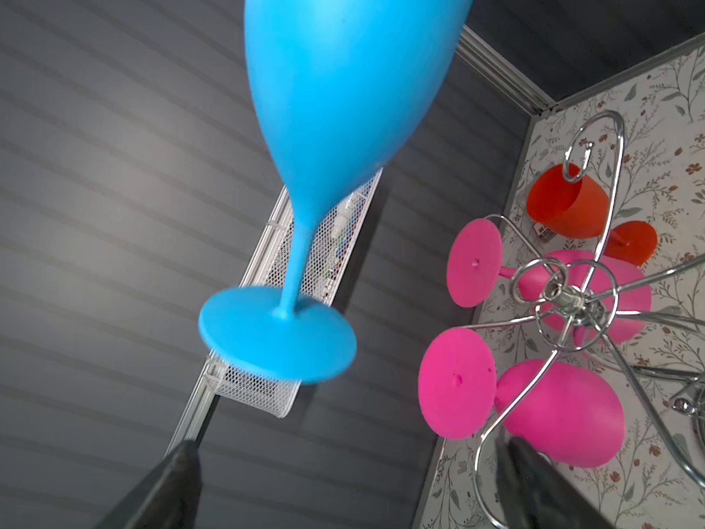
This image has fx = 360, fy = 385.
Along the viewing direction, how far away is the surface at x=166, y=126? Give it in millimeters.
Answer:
About 565 millimeters.
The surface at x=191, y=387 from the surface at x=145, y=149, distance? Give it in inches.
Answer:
About 14.0 inches.
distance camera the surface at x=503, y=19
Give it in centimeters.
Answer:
About 72.2 centimeters.
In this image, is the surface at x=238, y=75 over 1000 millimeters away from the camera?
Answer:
No.
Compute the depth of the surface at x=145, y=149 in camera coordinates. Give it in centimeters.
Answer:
About 55.3 centimeters.
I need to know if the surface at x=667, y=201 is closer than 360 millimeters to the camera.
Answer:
No.
